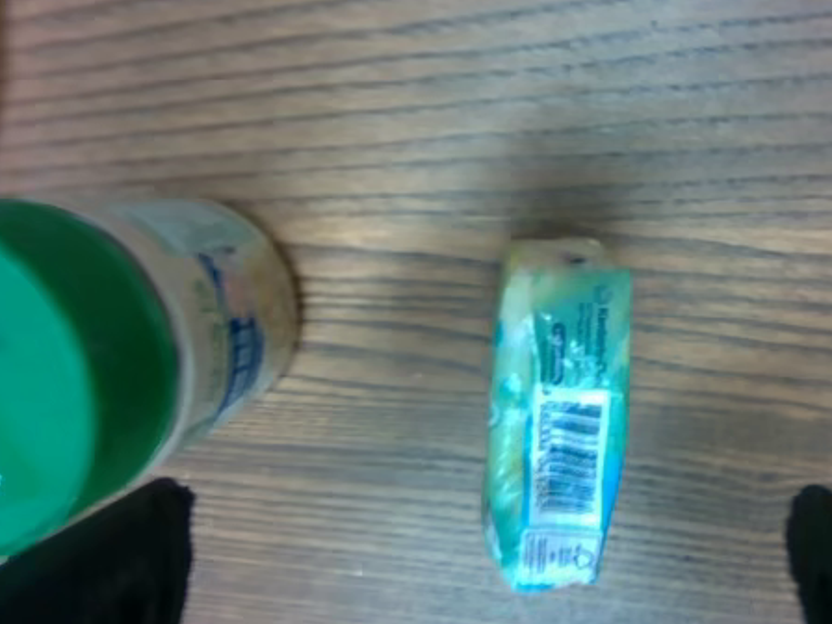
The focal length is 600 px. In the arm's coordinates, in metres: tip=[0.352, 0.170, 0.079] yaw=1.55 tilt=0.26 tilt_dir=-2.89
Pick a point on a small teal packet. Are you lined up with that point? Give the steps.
Small teal packet: at (561, 329)
Spot straight below the gripper: (515, 438)
Gap right in the image: about 0.009 m
Gap up in the image: about 0.022 m
Image right, in the arm's axes = (cos(yaw), sin(yaw)) = (cos(1.55), sin(1.55)) = (0.021, 1.000)
Image up, in the arm's axes = (-sin(yaw), cos(yaw)) = (-1.000, 0.021)
Move = gap right * image right + gap up * image up = 0.009 * (0.021, 1.000) + 0.022 * (-1.000, 0.021) = (-0.022, 0.009) m
New position = tip + move = (0.352, 0.170) + (-0.022, 0.009) = (0.330, 0.179) m
Distance to move = sqrt((-0.022)^2 + 0.009^2) = 0.024 m
Lined up (within 0.02 m)? 0.024 >= 0.02, so no
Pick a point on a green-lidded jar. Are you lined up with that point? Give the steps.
Green-lidded jar: at (108, 307)
Spot straight below the gripper: (515, 438)
Gap right in the image: about -0.074 m
Gap up in the image: about 0.028 m
Image right, in the arm's axes = (cos(yaw), sin(yaw)) = (cos(1.55), sin(1.55)) = (0.021, 1.000)
Image up, in the arm's axes = (-sin(yaw), cos(yaw)) = (-1.000, 0.021)
Move = gap right * image right + gap up * image up = -0.074 * (0.021, 1.000) + 0.028 * (-1.000, 0.021) = (-0.030, -0.073) m
New position = tip + move = (0.352, 0.170) + (-0.030, -0.073) = (0.322, 0.097) m
Distance to move = sqrt((-0.030)^2 + (-0.073)^2) = 0.079 m
Lined up (within 0.02 m)? 0.079 >= 0.02, so no
